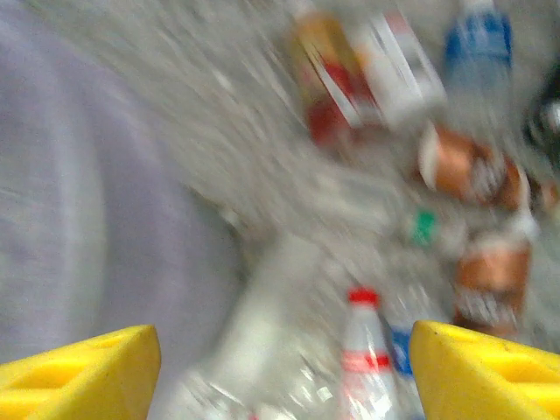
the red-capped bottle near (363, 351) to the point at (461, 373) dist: 28cm
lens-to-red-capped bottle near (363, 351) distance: 33cm
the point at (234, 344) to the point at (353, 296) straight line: 14cm
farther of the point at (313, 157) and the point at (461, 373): the point at (313, 157)
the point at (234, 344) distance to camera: 38cm
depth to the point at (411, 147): 39cm
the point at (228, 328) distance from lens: 38cm
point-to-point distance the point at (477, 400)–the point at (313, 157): 35cm
